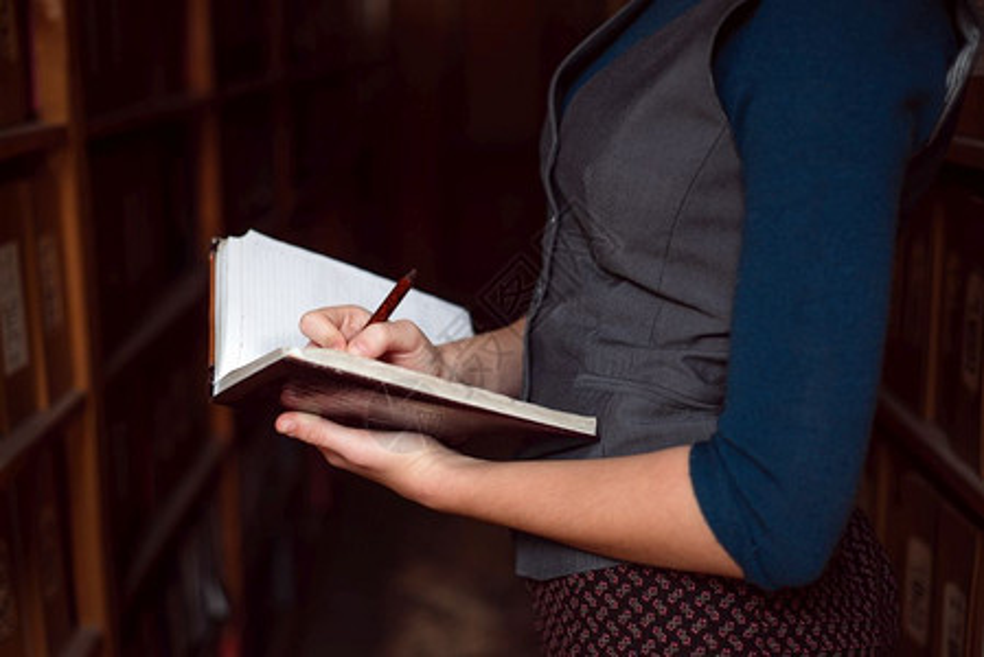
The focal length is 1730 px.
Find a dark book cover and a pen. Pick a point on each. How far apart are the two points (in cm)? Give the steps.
Dark book cover: pixel (399, 401), depth ≈ 103.1 cm
Pen: pixel (393, 298), depth ≈ 112.7 cm
Difference across the image ≈ 6.4 cm
Depth difference = 112.7 - 103.1 = 9.6 cm
Straight-line distance = sqrt(difference across the image^2 + depth difference^2) = sqrt(6.4^2 + 9.6^2) = 11.5 cm
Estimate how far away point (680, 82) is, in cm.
100.8
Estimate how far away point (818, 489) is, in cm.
94.7
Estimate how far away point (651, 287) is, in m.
1.06
